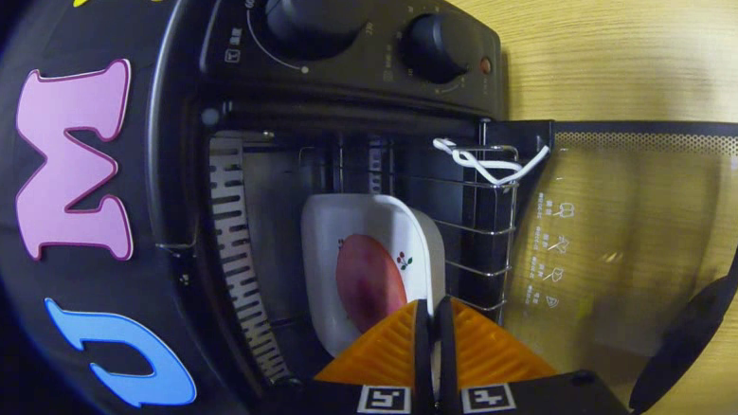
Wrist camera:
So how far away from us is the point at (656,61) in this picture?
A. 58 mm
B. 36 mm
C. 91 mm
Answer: C.
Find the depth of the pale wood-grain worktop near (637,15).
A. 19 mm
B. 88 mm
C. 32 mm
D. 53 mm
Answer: B.
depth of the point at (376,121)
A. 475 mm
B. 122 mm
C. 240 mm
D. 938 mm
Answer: B.
